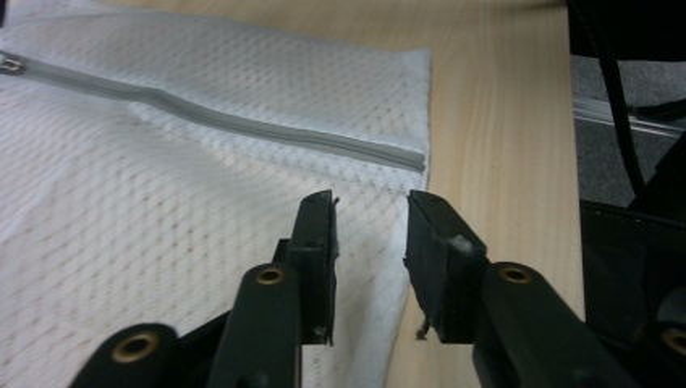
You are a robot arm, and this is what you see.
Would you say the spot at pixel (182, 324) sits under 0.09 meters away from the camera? No
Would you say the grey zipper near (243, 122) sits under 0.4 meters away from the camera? Yes
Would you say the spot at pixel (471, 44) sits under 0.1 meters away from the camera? No
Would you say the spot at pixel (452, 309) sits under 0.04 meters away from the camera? No
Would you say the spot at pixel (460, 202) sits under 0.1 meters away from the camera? No
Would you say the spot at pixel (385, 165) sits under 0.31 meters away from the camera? Yes
